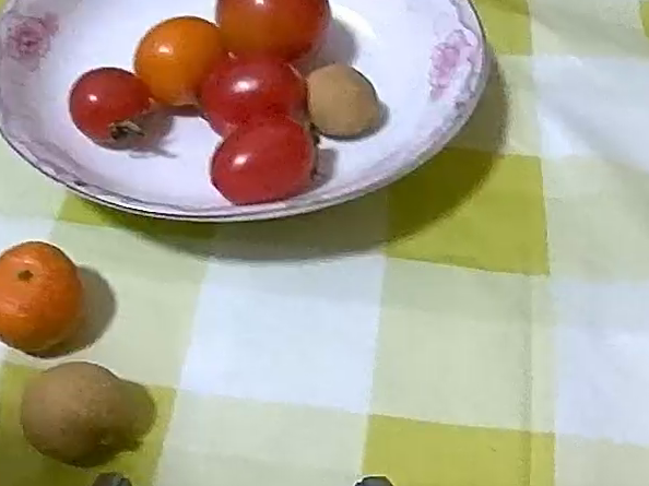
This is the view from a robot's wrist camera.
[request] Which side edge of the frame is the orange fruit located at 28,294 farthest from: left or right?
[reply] Right
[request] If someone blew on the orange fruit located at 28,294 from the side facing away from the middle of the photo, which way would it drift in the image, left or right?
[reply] Right
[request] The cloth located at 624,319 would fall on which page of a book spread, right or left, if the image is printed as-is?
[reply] Right
